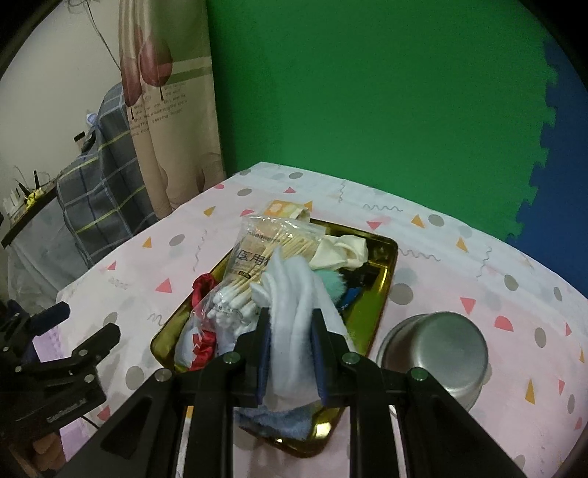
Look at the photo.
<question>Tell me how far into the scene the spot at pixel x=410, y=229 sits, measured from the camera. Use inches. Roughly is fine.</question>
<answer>about 13 in</answer>
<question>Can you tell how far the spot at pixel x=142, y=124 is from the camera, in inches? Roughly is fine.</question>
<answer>about 15 in</answer>
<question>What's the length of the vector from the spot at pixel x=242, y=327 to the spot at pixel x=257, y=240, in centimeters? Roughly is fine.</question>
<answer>about 8 cm</answer>
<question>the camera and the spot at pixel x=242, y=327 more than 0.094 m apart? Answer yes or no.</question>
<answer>yes</answer>
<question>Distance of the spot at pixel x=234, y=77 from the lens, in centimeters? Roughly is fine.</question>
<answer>about 47 cm</answer>
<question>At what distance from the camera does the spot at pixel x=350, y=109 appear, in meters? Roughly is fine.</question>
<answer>about 0.35 m</answer>
